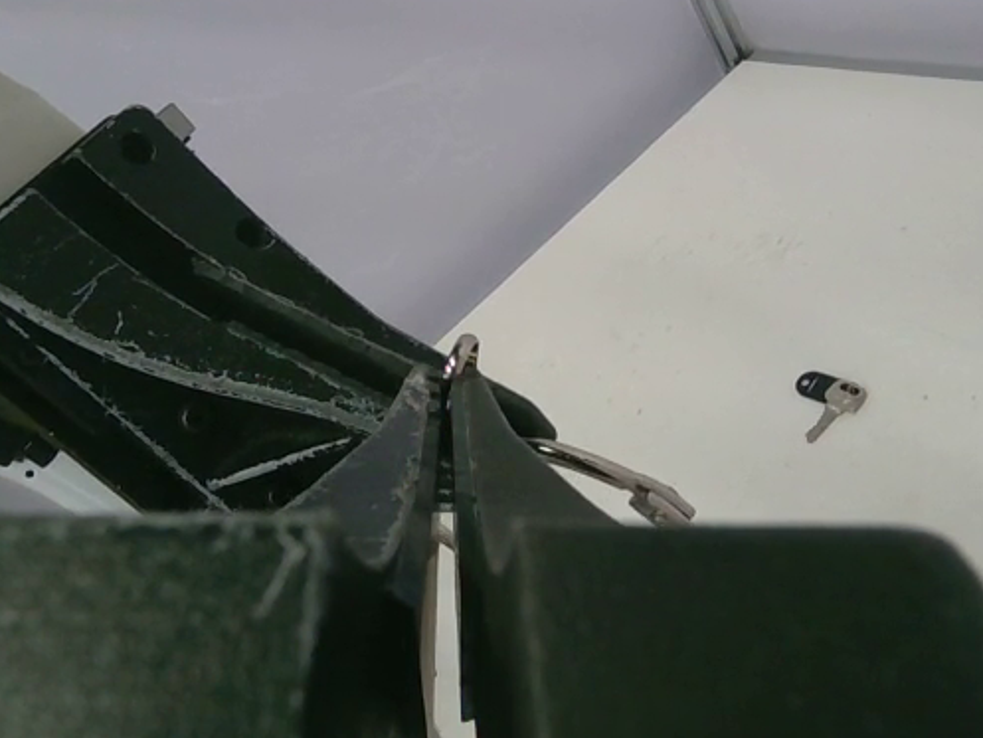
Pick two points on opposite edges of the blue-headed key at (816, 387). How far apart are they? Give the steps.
True size ≈ 4.1 cm
Edges: (805, 372), (837, 416)
Apparent size = √((837 − 805)² + (416 − 372)²) = 54 px
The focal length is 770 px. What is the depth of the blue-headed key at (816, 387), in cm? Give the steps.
Depth = focal length × true size ÷ apparent size = 770 × 4.1 ÷ 54 = 58.5 cm
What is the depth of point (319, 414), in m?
0.160
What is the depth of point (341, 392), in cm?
16.6
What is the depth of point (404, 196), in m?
0.869
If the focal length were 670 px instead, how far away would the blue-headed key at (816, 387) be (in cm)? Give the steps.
Depth = focal length × true size ÷ apparent size = 670 × 4.1 ÷ 54 = 50.9 cm
